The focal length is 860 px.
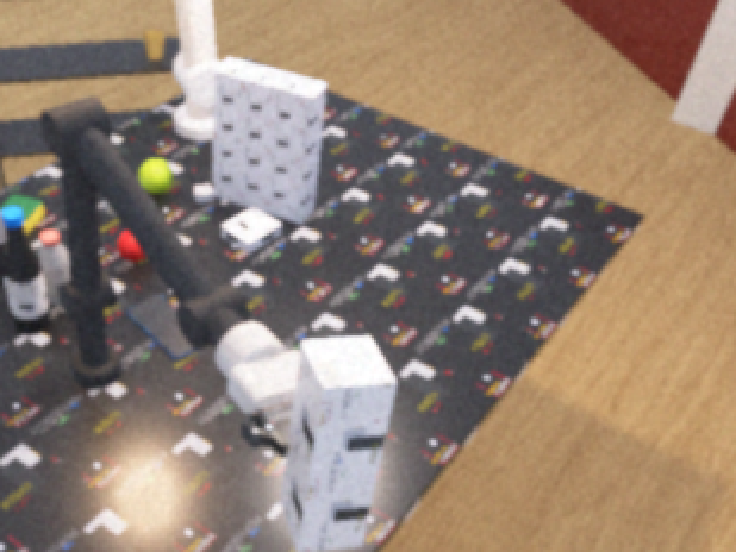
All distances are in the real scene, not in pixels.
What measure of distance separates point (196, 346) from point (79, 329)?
0.338 metres

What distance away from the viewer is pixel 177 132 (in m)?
1.911

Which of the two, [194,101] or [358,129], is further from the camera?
[358,129]

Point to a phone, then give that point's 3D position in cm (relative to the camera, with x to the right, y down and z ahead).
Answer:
(160, 327), at (-34.8, 8.5, 142.2)

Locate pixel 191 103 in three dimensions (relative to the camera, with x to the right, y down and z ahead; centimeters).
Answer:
(-38.4, -37.7, 187.3)

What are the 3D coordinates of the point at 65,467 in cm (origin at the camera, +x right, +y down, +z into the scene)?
(-43.3, 27.5, 118.6)

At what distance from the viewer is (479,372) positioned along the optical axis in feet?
4.753

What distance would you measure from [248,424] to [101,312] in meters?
0.498

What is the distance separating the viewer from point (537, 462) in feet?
8.092

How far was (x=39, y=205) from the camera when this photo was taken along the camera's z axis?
5.260 feet

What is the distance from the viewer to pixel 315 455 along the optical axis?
787mm

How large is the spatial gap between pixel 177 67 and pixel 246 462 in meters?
0.982

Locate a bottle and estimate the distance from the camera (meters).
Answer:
(25, 277), 1.299 meters

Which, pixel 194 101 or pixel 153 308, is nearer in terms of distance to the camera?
pixel 153 308

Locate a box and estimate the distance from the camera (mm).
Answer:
(267, 139), 1618 mm

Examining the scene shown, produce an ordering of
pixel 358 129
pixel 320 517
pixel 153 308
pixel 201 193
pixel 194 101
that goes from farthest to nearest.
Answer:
pixel 358 129 → pixel 194 101 → pixel 201 193 → pixel 153 308 → pixel 320 517

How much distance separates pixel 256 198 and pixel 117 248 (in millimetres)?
307

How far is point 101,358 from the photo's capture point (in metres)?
1.287

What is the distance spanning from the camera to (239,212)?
1.711 meters

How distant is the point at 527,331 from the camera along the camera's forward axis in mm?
1541
